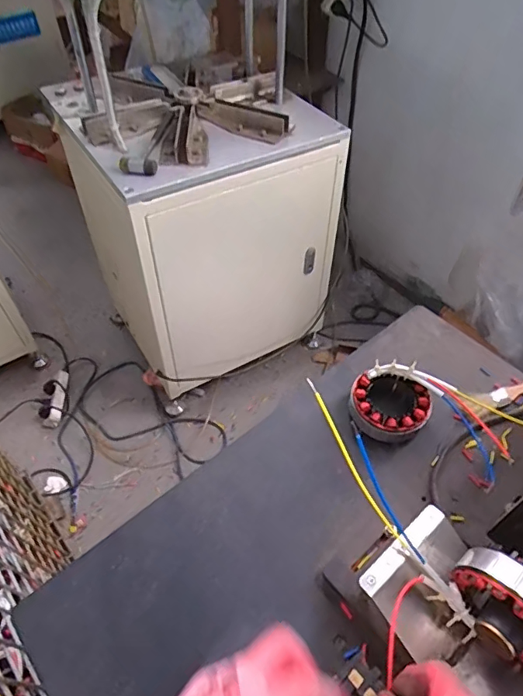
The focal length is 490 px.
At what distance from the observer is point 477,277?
1.244 m

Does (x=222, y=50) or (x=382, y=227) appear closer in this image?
(x=222, y=50)

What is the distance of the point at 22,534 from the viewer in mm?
909

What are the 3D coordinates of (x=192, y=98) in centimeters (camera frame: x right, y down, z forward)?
(-15.6, -56.1, 110.2)

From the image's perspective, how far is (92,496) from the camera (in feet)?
4.385

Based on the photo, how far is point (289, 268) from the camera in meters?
1.303

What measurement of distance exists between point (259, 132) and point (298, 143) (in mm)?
92

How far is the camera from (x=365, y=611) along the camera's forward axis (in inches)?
16.83

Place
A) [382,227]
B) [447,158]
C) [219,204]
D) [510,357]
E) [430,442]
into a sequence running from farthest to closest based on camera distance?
[382,227] → [447,158] → [510,357] → [219,204] → [430,442]

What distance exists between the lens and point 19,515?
949mm

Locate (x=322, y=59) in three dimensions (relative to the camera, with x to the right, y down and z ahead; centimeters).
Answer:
(19.3, -91.5, 155.7)

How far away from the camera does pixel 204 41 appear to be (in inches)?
56.21

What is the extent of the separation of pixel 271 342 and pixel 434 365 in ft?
2.890

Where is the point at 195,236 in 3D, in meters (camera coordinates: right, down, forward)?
(-0.143, -0.239, 1.058)

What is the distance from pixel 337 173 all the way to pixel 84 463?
103.0 centimetres

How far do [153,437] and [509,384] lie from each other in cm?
105.6

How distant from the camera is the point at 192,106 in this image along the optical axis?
3.607 feet

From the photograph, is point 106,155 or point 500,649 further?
point 106,155

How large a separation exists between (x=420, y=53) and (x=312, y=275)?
72.1 centimetres

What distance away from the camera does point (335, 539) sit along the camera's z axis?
18.81 inches

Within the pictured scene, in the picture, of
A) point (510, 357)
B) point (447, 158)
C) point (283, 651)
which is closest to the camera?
point (283, 651)

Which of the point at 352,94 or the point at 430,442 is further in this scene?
the point at 352,94

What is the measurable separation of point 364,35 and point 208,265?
88.2 centimetres
